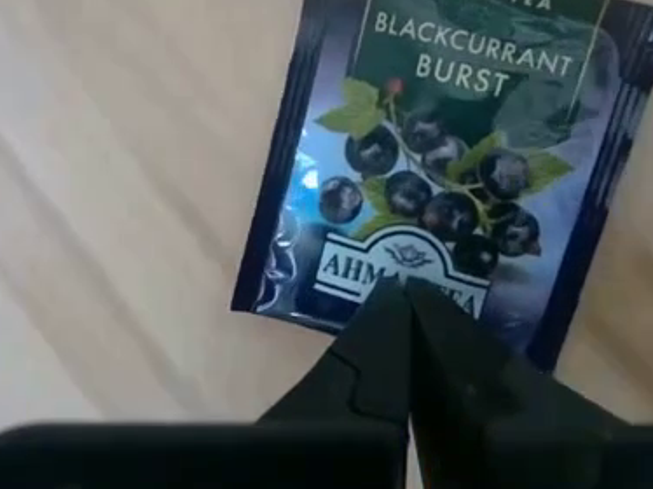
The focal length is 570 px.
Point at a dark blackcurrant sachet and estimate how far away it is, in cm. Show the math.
Position in the image: (472, 70)
Edge pixels: (277, 119), (609, 195)
Size in the image = √((609 - 277)² + (195 - 119)²) = 341 px
Real size ≈ 5.8 cm
Distance from the camera = focal length · real size / size in the image = 570 · 5.8 / 341 = 9.7 cm
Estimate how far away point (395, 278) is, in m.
0.100
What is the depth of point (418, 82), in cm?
9.6
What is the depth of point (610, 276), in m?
0.093
